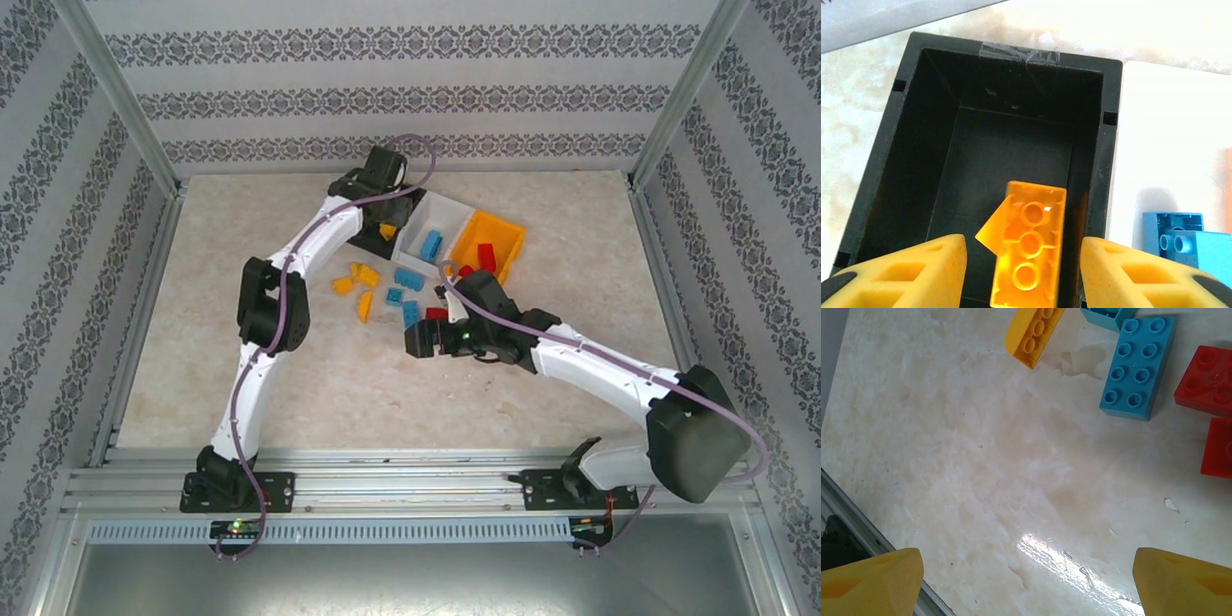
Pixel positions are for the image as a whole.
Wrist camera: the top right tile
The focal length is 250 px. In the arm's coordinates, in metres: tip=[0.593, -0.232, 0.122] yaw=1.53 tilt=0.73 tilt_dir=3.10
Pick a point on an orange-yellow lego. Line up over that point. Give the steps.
Orange-yellow lego: pixel (1030, 247)
Where the gripper would land: (1023, 243)
Error right in the picture ≈ 0.003 m
Error up in the picture ≈ -0.002 m
Picture right, in the arm's axes = (cos(yaw), sin(yaw)) = (cos(1.53), sin(1.53)) = (0.041, 0.999)
Picture up, in the arm's axes = (-sin(yaw), cos(yaw)) = (-0.999, 0.041)
Move = error right * picture right + error up * picture up = 0.003 * (0.041, 0.999) + (-0.002) * (-0.999, 0.041) = (0.002, 0.003) m
New position = tip + move = (0.593, -0.232) + (0.002, 0.003) = (0.595, -0.229) m
Length of the move = sqrt(0.002^2 + 0.003^2) = 0.004 m
Lined up to begin with (within 0.02 m)? 0.004 < 0.02, so yes
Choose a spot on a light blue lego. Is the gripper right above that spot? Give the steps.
Light blue lego: pixel (1181, 247)
Where the gripper would land: (1023, 243)
Error right in the picture ≈ 0.091 m
Error up in the picture ≈ -0.003 m
Picture right, in the arm's axes = (cos(yaw), sin(yaw)) = (cos(1.53), sin(1.53)) = (0.041, 0.999)
Picture up, in the arm's axes = (-sin(yaw), cos(yaw)) = (-0.999, 0.041)
Move = error right * picture right + error up * picture up = 0.091 * (0.041, 0.999) + (-0.003) * (-0.999, 0.041) = (0.007, 0.091) m
New position = tip + move = (0.593, -0.232) + (0.007, 0.091) = (0.600, -0.141) m
Length of the move = sqrt(0.007^2 + 0.091^2) = 0.091 m
Lined up (within 0.02 m)? 0.091 >= 0.02, so no
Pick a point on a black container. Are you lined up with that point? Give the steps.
Black container: pixel (1013, 57)
Where the gripper would land: (1023, 243)
Error right in the picture ≈ -0.006 m
Error up in the picture ≈ 0.099 m
Picture right, in the arm's axes = (cos(yaw), sin(yaw)) = (cos(1.53), sin(1.53)) = (0.041, 0.999)
Picture up, in the arm's axes = (-sin(yaw), cos(yaw)) = (-0.999, 0.041)
Move = error right * picture right + error up * picture up = -0.006 * (0.041, 0.999) + 0.099 * (-0.999, 0.041) = (-0.099, -0.002) m
New position = tip + move = (0.593, -0.232) + (-0.099, -0.002) = (0.494, -0.234) m
Length of the move = sqrt((-0.099)^2 + (-0.002)^2) = 0.099 m
Lined up (within 0.02 m)? 0.099 >= 0.02, so no
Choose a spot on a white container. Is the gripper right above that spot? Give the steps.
White container: pixel (1168, 128)
Where the gripper would land: (1023, 243)
Error right in the picture ≈ 0.118 m
Error up in the picture ≈ 0.086 m
Picture right, in the arm's axes = (cos(yaw), sin(yaw)) = (cos(1.53), sin(1.53)) = (0.041, 0.999)
Picture up, in the arm's axes = (-sin(yaw), cos(yaw)) = (-0.999, 0.041)
Move = error right * picture right + error up * picture up = 0.118 * (0.041, 0.999) + 0.086 * (-0.999, 0.041) = (-0.081, 0.121) m
New position = tip + move = (0.593, -0.232) + (-0.081, 0.121) = (0.512, -0.111) m
Length of the move = sqrt((-0.081)^2 + 0.121^2) = 0.146 m
Lined up (within 0.02 m)? 0.146 >= 0.02, so no
